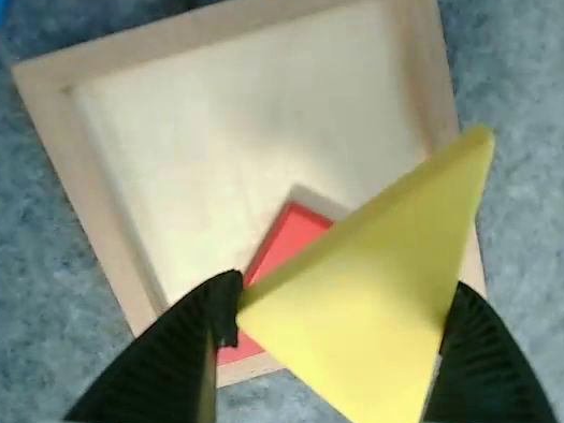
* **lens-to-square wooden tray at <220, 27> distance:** 13.5 centimeters
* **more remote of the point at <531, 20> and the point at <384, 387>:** the point at <531, 20>
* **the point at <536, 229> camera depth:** 17.2 centimeters
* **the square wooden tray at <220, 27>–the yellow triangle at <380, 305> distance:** 8.7 centimeters
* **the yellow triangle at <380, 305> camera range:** 10.7 centimeters
